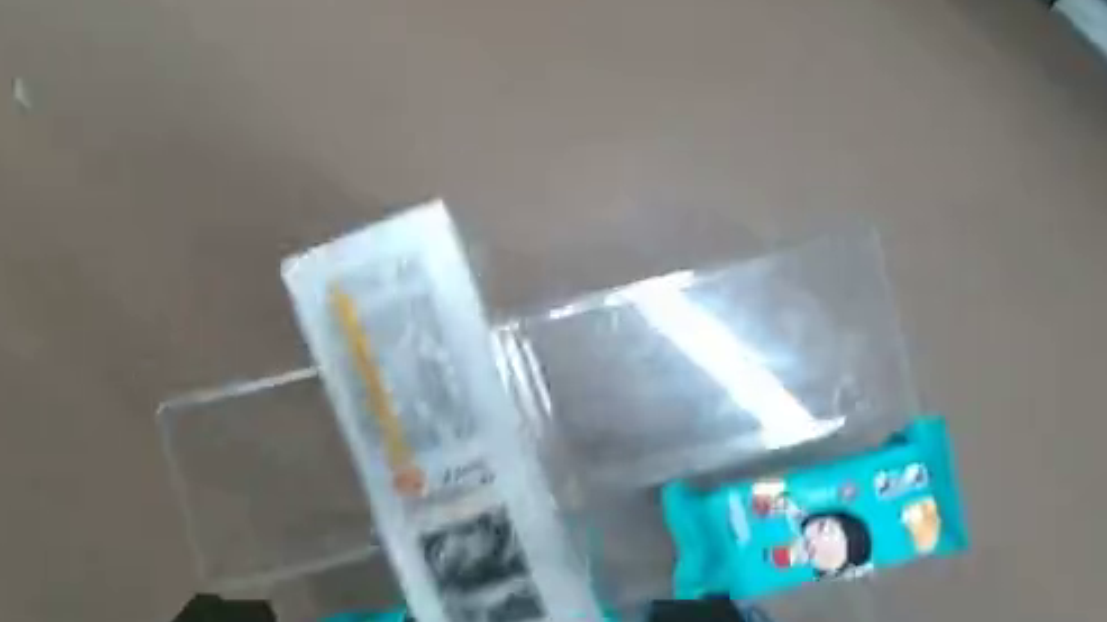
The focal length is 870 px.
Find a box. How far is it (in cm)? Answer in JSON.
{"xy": [443, 465], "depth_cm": 17.7}
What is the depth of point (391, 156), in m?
0.479
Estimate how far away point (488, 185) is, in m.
0.479
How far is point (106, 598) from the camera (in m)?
0.497
